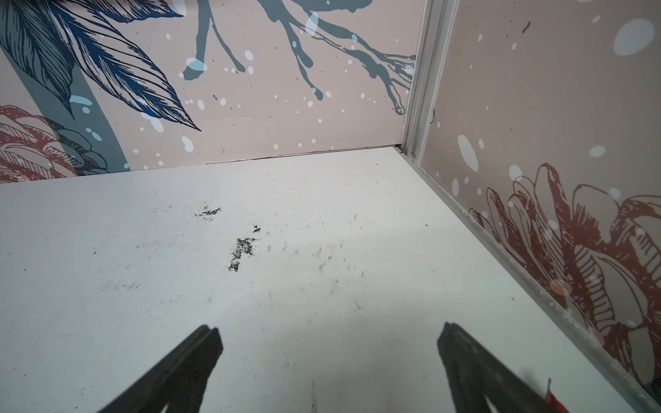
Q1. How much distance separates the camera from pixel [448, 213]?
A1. 12.7 in

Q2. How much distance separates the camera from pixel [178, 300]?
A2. 8.8 in

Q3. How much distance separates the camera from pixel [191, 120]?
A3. 16.7 in

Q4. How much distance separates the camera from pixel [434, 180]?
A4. 18.4 in

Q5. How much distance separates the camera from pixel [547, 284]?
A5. 10.7 in

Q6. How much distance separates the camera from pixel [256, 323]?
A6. 8.2 in

